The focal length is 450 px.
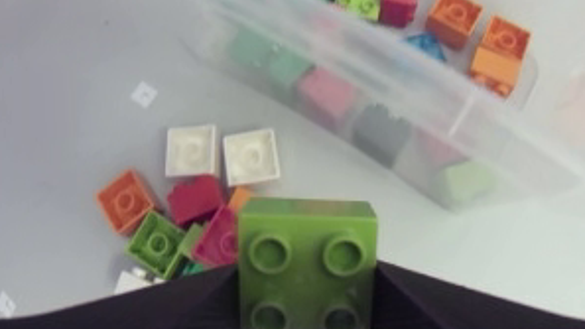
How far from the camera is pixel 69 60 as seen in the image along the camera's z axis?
0.335 metres

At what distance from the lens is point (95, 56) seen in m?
0.332

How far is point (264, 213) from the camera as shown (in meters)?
0.096

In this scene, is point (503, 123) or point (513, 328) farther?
point (503, 123)

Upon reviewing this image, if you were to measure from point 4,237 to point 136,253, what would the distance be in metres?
0.133

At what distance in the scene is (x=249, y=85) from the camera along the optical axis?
30.5cm

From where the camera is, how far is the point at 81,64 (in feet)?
1.089

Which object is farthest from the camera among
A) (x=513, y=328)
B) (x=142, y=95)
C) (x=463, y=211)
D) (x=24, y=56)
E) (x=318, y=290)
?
(x=24, y=56)

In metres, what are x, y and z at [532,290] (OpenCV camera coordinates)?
(0.153, 0.082, 0.249)

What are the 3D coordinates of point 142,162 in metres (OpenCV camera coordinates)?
(-0.104, -0.001, 0.301)

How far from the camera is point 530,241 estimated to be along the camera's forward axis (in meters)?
0.258

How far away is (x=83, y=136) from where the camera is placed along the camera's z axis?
312mm

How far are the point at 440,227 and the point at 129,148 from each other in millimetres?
218

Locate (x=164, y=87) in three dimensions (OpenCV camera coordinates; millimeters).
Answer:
(-94, -56, 316)

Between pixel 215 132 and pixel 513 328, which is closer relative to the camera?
pixel 513 328

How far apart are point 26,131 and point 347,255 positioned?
0.326 m

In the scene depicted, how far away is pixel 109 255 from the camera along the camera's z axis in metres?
0.285

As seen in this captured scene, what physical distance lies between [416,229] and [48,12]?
363mm

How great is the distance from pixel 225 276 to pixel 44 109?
0.309 metres

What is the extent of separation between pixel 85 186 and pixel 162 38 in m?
0.126

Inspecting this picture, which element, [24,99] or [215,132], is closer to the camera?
[215,132]

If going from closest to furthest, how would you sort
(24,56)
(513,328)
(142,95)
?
(513,328)
(142,95)
(24,56)

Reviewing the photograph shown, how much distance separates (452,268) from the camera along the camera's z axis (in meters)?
0.260
